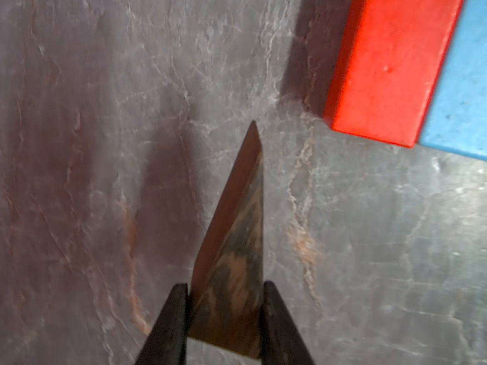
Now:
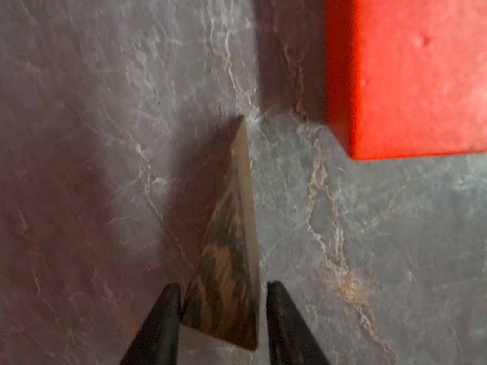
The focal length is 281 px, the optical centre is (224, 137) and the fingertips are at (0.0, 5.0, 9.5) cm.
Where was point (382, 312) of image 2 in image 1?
[322, 272]
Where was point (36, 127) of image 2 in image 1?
[117, 55]
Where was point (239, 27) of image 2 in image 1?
[283, 33]
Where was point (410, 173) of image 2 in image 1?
[368, 170]
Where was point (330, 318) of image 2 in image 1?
[284, 266]
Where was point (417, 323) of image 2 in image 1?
[345, 288]
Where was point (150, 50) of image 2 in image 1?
[218, 28]
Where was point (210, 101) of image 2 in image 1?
[248, 76]
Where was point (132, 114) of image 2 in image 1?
[190, 68]
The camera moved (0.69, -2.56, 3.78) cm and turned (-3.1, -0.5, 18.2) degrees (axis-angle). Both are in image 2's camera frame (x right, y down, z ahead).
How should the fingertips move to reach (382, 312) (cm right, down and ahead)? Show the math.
Same point in image 1: (322, 272)
Lens distortion: small
With the camera's turn undone = (322, 272) rotated by (3.1, 0.5, -18.2) degrees = (357, 218)
Shift in y = 218 - 312 = -94 px
Pixels from centre = 218 - 137 = 81 px
Depth = (focal length × move down - pixels from centre × move ahead) / shift = (281 × (-2.56) - 81 × 3.78) / (-94) = (-719.36 - 306.18) / (-94) = -1025.54 / (-94) = 10.9 cm
Right of the camera ≈ 6.2 cm
Down from the camera ≈ 6.4 cm
From the fingertips = (right, down, depth) - fingertips = (6.2, 6.4, 10.9) - (0.0, 5.0, 9.5) = (6.2, 1.4, 1.4) cm
Between the fingers? no
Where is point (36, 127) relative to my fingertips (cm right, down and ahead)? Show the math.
Same point in image 1: (117, 55)
Lens distortion: small
With the camera's turn undone = (117, 55) rotated by (3.1, 0.5, -18.2) degrees = (95, 77)
Shift in x = 95 - 36 = 59 px
Pixels from centre = 95 - 224 = -129 px
Depth = (focal length × move right - pixels from centre × move ahead) / shift = (281 × 0.69 - (-129) × 3.78) / 59 = (193.89 - (-487.62)) / 59 = 681.51 / 59 = 11.6 cm
Right of the camera = (x - centre x) × depth / focal length = (36 - 224) × 11.6 / 281 = -7.8 cm
Down from the camera = (y - centre y) × depth / focal length = (127 - 137) × 11.6 / 281 = -0.4 cm
From the fingertips = (right, down, depth) - fingertips = (-7.8, -0.4, 11.6) - (0.0, 5.0, 9.5) = (-7.8, -5.4, 2.1) cm
Between the fingers? no
